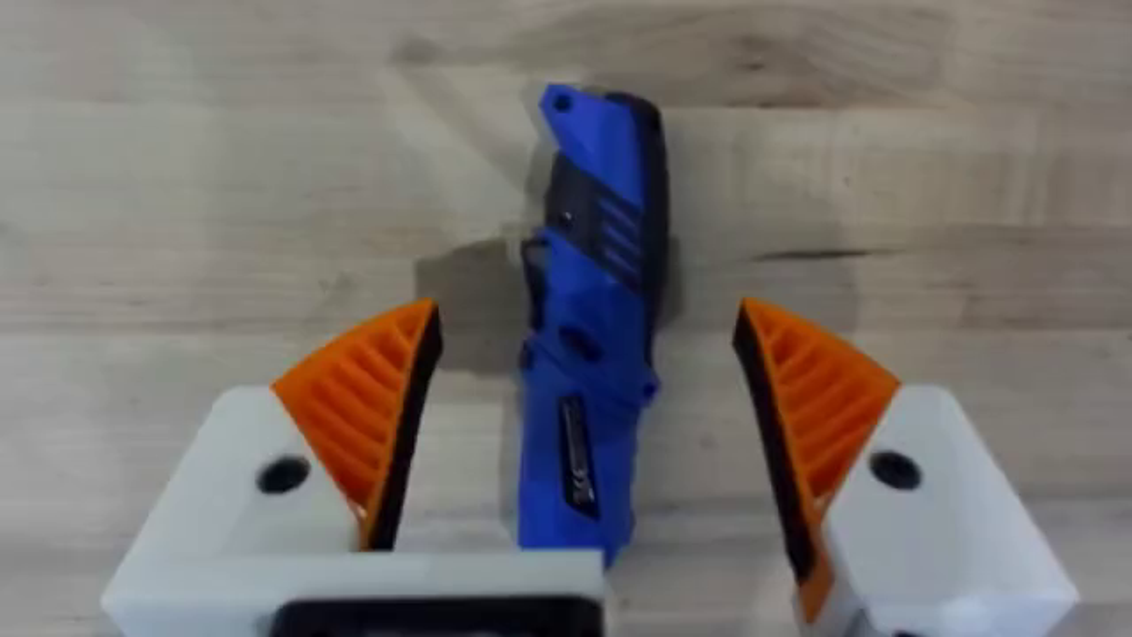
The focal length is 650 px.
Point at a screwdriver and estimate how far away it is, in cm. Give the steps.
Pixel: (593, 310)
Opposite edges: (530, 320), (653, 331)
Apparent size = sqrt((653 - 530)^2 + (331 - 320)^2) = 123 px
Actual size ≈ 4.6 cm
Distance = focal length * actual size / apparent size = 650 * 4.6 / 123 = 24.3 cm
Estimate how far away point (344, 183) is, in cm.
26.5
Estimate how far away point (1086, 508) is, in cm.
32.1
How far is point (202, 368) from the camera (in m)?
0.280
